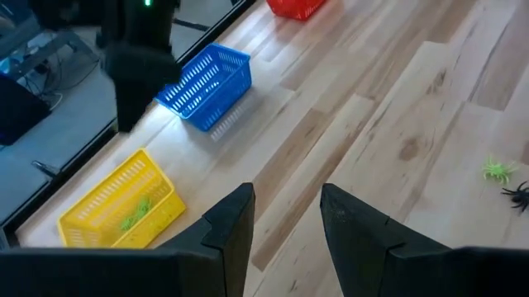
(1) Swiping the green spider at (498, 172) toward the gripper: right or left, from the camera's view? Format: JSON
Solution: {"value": "left"}
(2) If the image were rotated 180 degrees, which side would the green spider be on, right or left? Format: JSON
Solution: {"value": "left"}
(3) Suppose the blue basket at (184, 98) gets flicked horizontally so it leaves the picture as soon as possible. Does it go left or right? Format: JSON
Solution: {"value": "left"}
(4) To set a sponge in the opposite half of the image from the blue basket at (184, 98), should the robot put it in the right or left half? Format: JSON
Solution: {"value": "right"}
